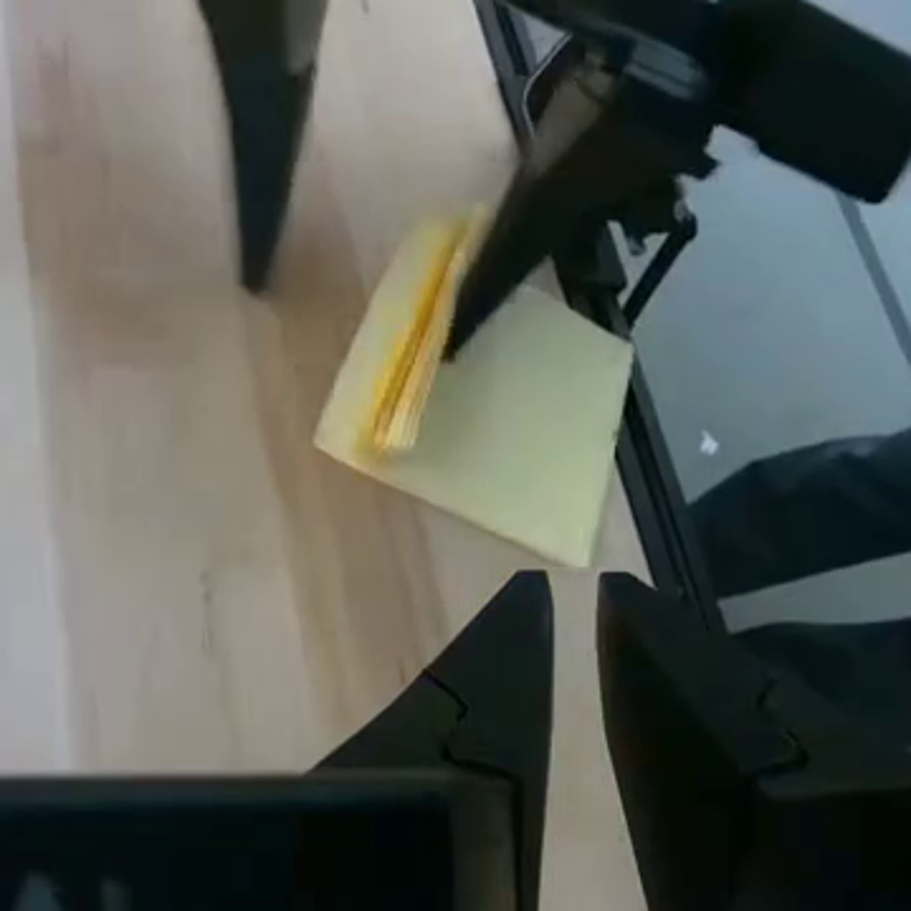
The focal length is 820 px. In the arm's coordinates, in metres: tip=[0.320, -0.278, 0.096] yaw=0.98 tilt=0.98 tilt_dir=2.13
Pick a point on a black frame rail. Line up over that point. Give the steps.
Black frame rail: pixel (661, 479)
Going straight down, the gripper lands at: (349, 722)
Offset right in the picture ≈ 0.087 m
Offset up in the picture ≈ 0.077 m
Picture right, in the arm's axes = (cos(yaw), sin(yaw)) = (cos(0.98), sin(0.98)) = (0.557, 0.830)
Picture up, in the arm's axes = (-sin(yaw), cos(yaw)) = (-0.830, 0.557)
Move = offset right * picture right + offset up * picture up = 0.087 * (0.557, 0.830) + 0.077 * (-0.830, 0.557) = (-0.015, 0.115) m
New position = tip + move = (0.320, -0.278) + (-0.015, 0.115) = (0.305, -0.163) m
Length of the move = sqrt((-0.015)^2 + 0.115^2) = 0.116 m
Lined up already (within 0.02 m)? 0.116 >= 0.02, so no
